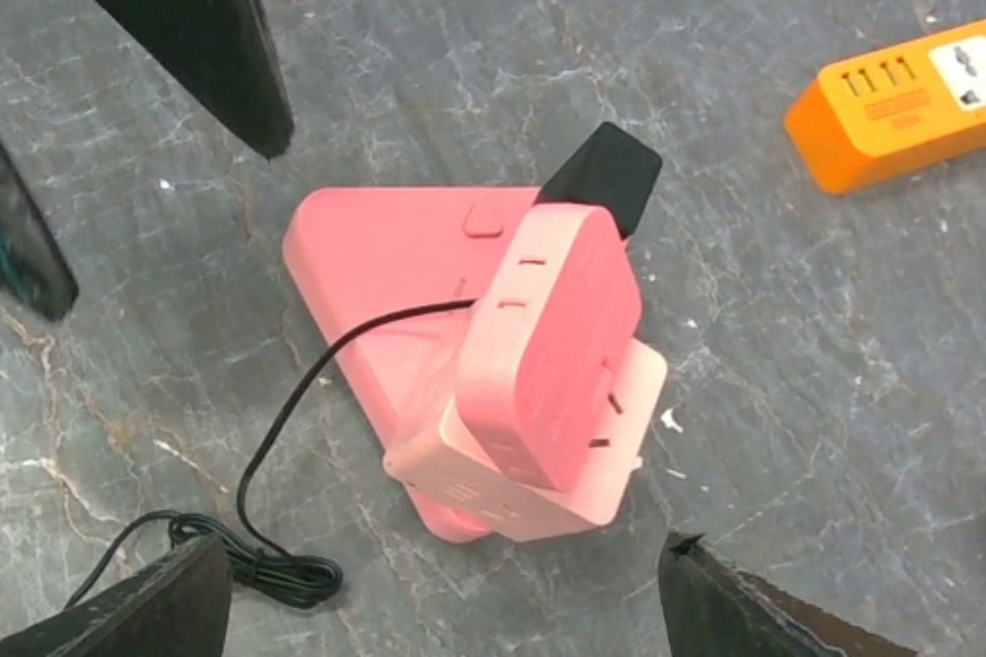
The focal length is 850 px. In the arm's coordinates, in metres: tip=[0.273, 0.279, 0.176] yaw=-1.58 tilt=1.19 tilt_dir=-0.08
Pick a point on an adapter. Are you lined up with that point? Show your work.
Adapter: at (937, 97)
Where the gripper would land if lowered straight down: (366, 635)
Offset right in the picture ~ 0.247 m
Offset up in the picture ~ 0.237 m
Picture right, in the arm's axes = (cos(yaw), sin(yaw)) = (cos(-1.58), sin(-1.58)) = (-0.009, -1.000)
Picture up, in the arm's axes = (-sin(yaw), cos(yaw)) = (1.000, -0.009)
Move = offset right * picture right + offset up * picture up = 0.247 * (-0.009, -1.000) + 0.237 * (1.000, -0.009) = (0.235, -0.249) m
Target = tip + move = (0.273, 0.279) + (0.235, -0.249) = (0.508, 0.030) m
Distance to move = sqrt(0.235**2 + (-0.249)**2) = 0.342 m
Lined up (within 0.02 m)? 0.342 >= 0.02, so no
